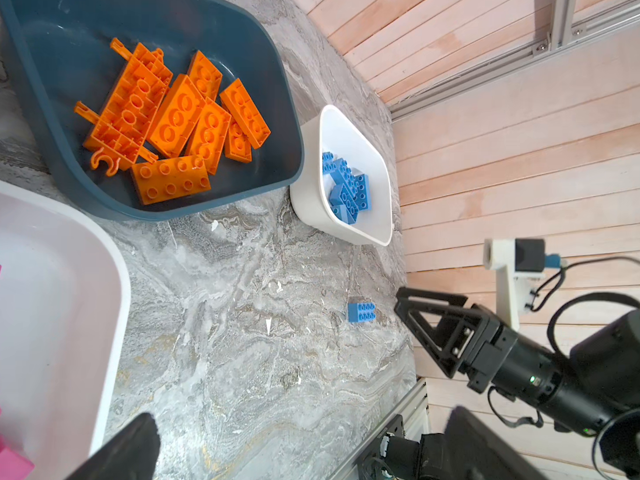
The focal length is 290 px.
The lateral offset of the stray blue brick at pixel (360, 312) from the gripper fingertips is eleven centimetres to the right.
The lateral offset of the orange brick at pixel (235, 97) from the gripper fingertips is seven centimetres to the left.
To be level with the stray blue brick at pixel (360, 312), the gripper must still advance thirty-six centimetres.
In the wrist camera image, the vertical offset of the orange brick at pixel (235, 97) from the gripper's pointing line is nine centimetres up.
